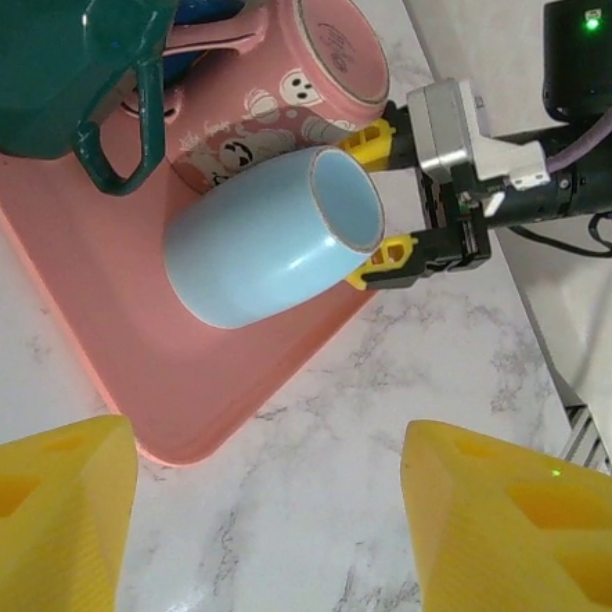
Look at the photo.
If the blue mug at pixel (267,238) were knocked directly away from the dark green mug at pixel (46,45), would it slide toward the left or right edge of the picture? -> right
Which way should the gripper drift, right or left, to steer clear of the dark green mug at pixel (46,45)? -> right
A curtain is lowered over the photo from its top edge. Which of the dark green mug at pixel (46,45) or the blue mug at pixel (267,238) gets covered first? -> the dark green mug
